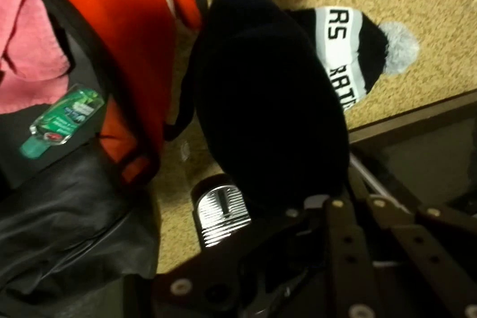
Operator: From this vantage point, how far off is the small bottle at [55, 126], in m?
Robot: about 0.397 m
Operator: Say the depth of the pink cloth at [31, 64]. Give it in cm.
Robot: about 32.7 cm
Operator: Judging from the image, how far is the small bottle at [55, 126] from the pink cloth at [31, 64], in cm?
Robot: about 9.2 cm
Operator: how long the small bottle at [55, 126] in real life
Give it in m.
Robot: about 0.122 m
